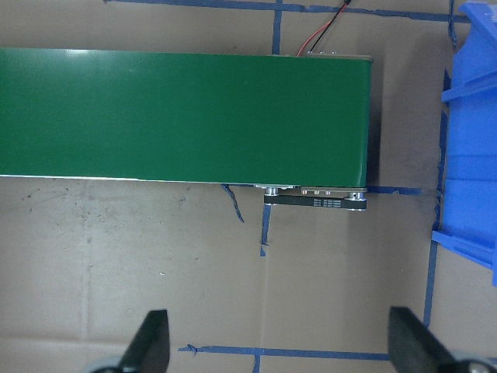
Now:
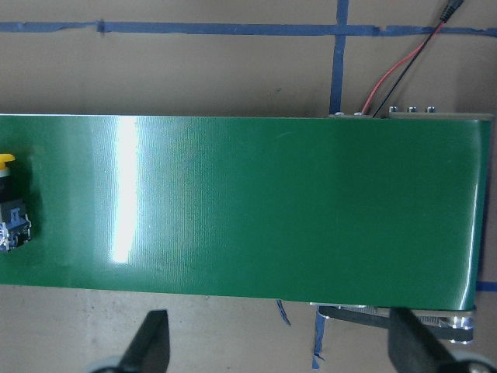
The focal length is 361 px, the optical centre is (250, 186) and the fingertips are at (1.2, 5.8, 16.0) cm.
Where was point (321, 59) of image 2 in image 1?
[265, 26]
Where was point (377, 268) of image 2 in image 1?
[299, 158]
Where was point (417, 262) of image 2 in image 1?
[326, 153]
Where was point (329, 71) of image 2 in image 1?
[271, 34]
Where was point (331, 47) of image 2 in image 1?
[272, 18]
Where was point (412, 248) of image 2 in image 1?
[323, 143]
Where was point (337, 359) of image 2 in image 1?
[279, 247]
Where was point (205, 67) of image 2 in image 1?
[181, 28]
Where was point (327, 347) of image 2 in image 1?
[271, 239]
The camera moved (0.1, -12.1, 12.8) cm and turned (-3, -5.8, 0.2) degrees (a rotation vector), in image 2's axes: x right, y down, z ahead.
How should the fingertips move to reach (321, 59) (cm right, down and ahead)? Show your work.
Match in image 1: (265, 26)
Lens distortion: small
Corrected for the turn = (265, 26) rotated by (3, 5.8, -0.2) degrees = (302, 1)
Shift in y = 1 - 59 = -58 px
Pixels from centre = 1 - 186 = -185 px
Depth = (focal length · move down - pixels from centre · move ahead) / shift = (361 · (-12.1) - (-185) · 12.8) / (-58) = (-4368.1 - (-2368)) / (-58) = -2000.1 / (-58) = 34.5 cm
Right of the camera = (x - centre x) · depth / focal length = (321 - 250) · 34.5 / 361 = 6.8 cm
Down from the camera = (y - centre y) · depth / focal length = (59 - 186) · 34.5 / 361 = -12.1 cm
From the fingertips = (right, down, depth) - fingertips = (6.8, -12.1, 34.5) - (1.2, 5.8, 16.0) = (5.6, -17.9, 18.5) cm
Would the fingertips close on that exact spot? no
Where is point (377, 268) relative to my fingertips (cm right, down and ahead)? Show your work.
Match in image 1: (299, 158)
Lens distortion: small
Corrected for the turn = (299, 158) rotated by (3, 5.8, -0.2) degrees = (337, 138)
Shift in y = 138 - 268 = -130 px
Pixels from centre = 138 - 186 = -48 px
Depth = (focal length · move down - pixels from centre · move ahead) / shift = (361 · (-12.1) - (-48) · 12.8) / (-130) = (-4368.1 - (-614.4)) / (-130) = -3753.7 / (-130) = 28.9 cm
Right of the camera = (x - centre x) · depth / focal length = (377 - 250) · 28.9 / 361 = 10.2 cm
Down from the camera = (y - centre y) · depth / focal length = (268 - 186) · 28.9 / 361 = 6.6 cm
From the fingertips = (right, down, depth) - fingertips = (10.2, 6.6, 28.9) - (1.2, 5.8, 16.0) = (9.0, 0.8, 12.9) cm
Would the fingertips close on that exact spot? no
